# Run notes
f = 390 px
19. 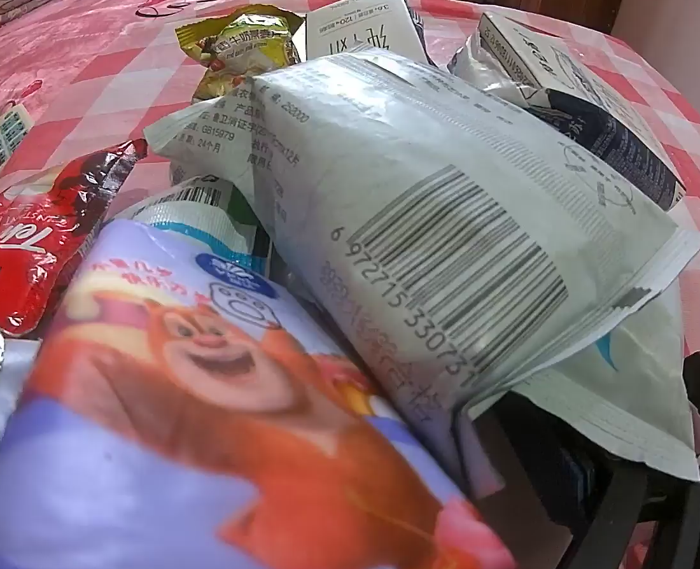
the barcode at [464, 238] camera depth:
6.6 centimetres.
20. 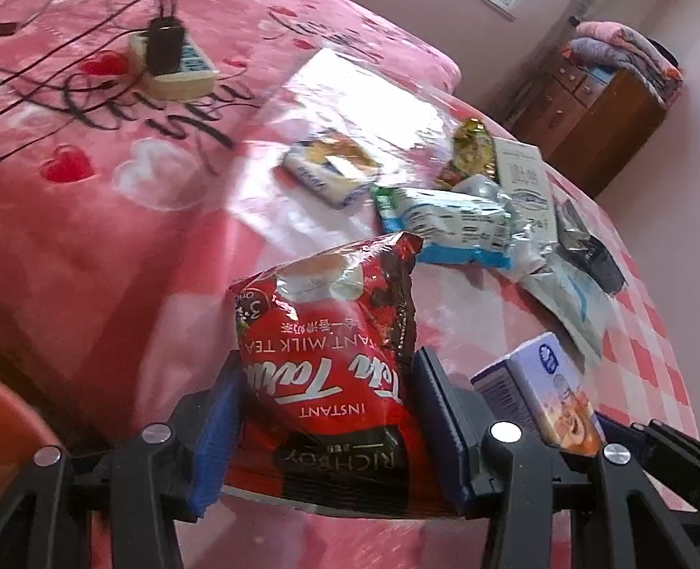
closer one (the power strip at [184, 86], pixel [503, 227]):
Pixel [503, 227].
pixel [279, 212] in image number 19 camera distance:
8.9 centimetres.
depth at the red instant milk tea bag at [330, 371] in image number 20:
10.2 centimetres.
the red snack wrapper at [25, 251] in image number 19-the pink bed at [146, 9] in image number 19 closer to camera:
The red snack wrapper.
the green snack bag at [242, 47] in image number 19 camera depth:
14.6 centimetres.
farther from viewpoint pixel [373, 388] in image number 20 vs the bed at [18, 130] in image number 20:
The bed at [18, 130] in image number 20.
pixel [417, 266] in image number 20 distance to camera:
24.8 centimetres.
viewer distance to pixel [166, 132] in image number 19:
10.4 centimetres.
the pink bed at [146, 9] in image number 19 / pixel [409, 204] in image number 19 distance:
87.2 centimetres.
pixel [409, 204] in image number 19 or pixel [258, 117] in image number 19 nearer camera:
Pixel [409, 204] in image number 19.
